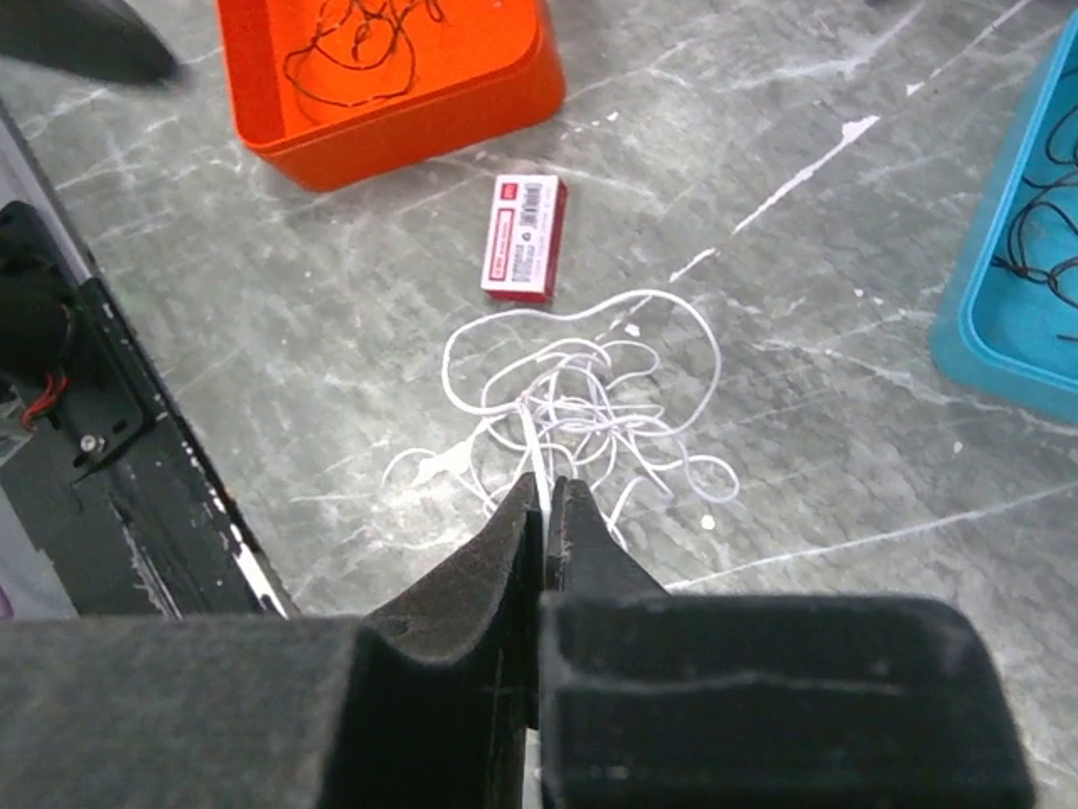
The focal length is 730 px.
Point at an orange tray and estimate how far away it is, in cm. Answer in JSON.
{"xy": [464, 85], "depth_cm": 39.0}
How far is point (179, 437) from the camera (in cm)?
45.7
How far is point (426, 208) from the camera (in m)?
0.445
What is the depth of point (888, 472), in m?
0.373
